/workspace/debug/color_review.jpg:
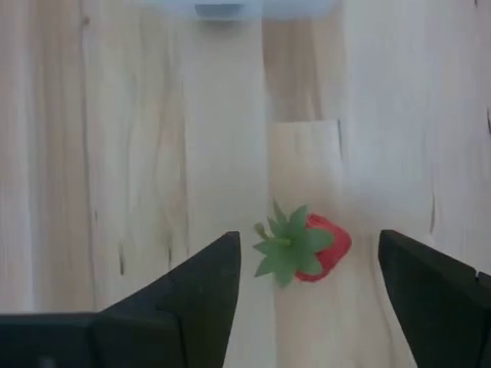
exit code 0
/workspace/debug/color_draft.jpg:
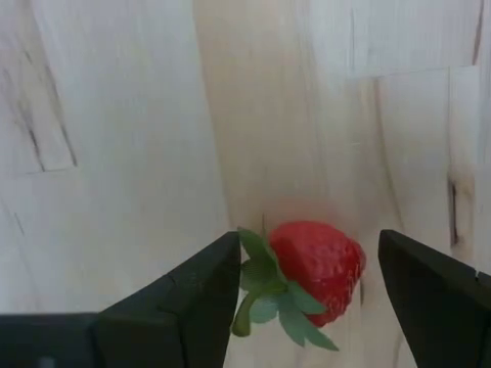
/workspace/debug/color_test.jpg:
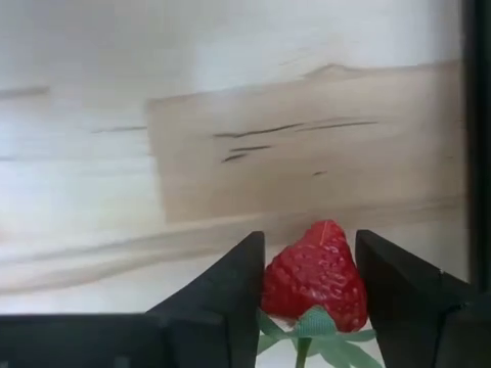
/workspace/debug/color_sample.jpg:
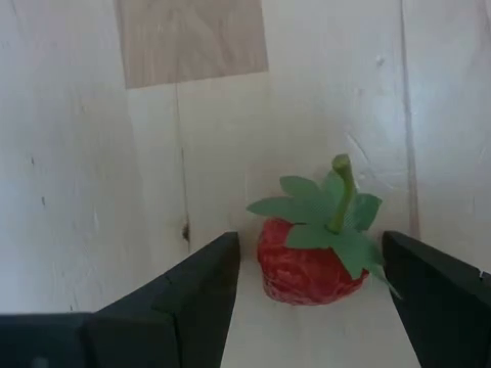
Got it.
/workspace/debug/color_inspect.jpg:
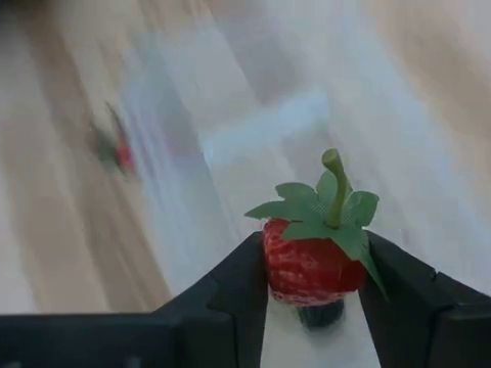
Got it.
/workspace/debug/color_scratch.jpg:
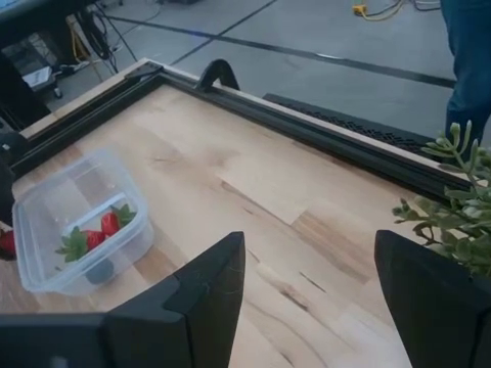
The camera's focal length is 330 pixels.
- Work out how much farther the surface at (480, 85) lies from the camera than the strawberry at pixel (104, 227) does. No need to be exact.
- 487 mm
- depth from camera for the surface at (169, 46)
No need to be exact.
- 3277 mm
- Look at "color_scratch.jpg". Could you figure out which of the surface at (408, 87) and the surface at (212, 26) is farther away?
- the surface at (212, 26)
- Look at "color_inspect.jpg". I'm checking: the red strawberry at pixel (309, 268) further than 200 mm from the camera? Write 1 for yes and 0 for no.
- 0
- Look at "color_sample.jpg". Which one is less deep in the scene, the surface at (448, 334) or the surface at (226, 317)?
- the surface at (448, 334)
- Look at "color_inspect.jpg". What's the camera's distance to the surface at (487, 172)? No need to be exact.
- 167 mm
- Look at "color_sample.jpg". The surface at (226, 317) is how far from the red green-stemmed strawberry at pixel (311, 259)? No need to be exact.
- 28 mm
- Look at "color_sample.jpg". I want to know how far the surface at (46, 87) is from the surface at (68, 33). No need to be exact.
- 17 mm
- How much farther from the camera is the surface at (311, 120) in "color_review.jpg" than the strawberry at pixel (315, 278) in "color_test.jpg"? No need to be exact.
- 87 mm
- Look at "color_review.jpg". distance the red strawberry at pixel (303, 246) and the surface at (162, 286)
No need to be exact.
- 104 mm
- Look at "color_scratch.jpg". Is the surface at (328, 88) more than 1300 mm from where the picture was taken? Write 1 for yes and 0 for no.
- 1
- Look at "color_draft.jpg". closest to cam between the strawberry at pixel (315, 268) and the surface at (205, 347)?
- the surface at (205, 347)
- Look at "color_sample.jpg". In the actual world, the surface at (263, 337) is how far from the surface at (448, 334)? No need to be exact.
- 58 mm
